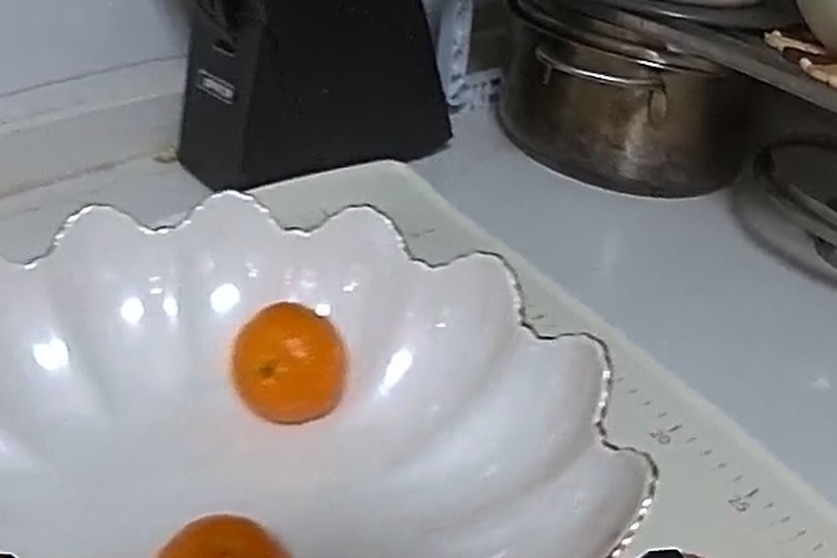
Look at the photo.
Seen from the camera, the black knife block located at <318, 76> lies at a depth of 492 mm.
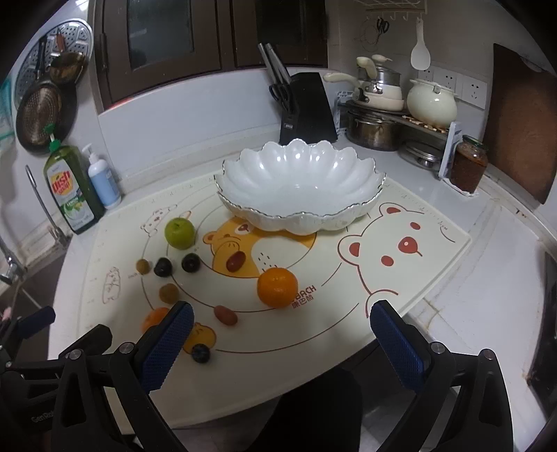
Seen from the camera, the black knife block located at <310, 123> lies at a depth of 540 mm.
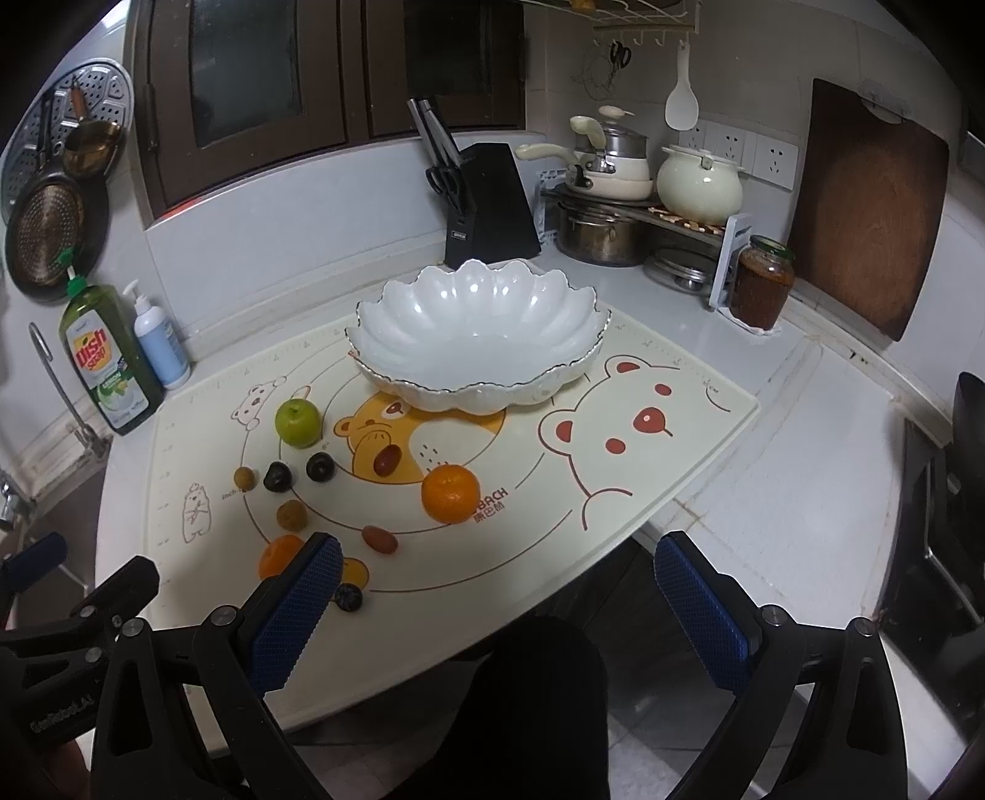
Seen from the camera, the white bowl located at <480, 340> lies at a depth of 471 mm.
